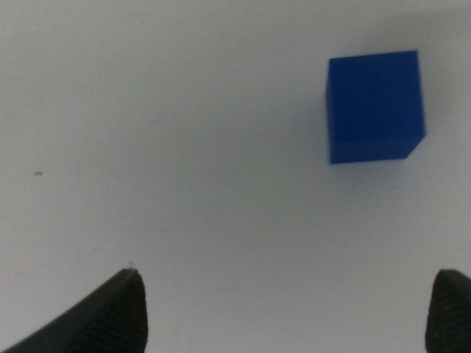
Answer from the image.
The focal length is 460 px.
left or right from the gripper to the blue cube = right
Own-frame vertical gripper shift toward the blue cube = up
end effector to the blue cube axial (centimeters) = 15
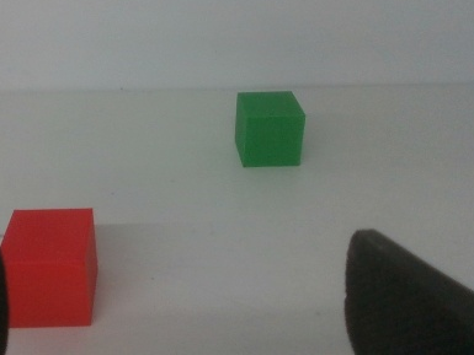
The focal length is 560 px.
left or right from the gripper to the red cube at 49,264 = left
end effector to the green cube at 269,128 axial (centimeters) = 36
